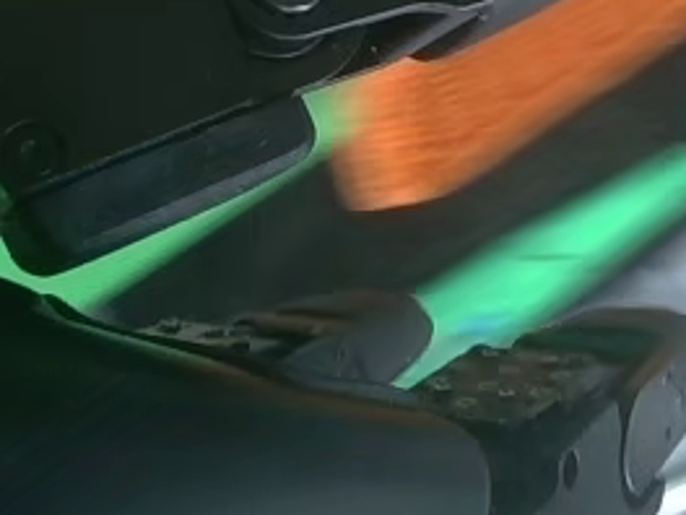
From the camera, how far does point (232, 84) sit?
83 millimetres

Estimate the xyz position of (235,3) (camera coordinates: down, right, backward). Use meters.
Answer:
(-0.020, -0.008, -0.081)

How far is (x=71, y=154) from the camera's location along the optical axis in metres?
0.08

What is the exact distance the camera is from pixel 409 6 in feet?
0.29

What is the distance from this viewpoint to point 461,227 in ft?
3.14

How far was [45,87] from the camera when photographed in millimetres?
76

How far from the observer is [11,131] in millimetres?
75

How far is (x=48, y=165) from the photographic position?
0.250ft

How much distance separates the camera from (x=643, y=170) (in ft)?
3.12

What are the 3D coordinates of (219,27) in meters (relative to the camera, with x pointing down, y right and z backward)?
(-0.018, -0.010, -0.082)

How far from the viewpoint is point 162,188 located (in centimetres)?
8.2
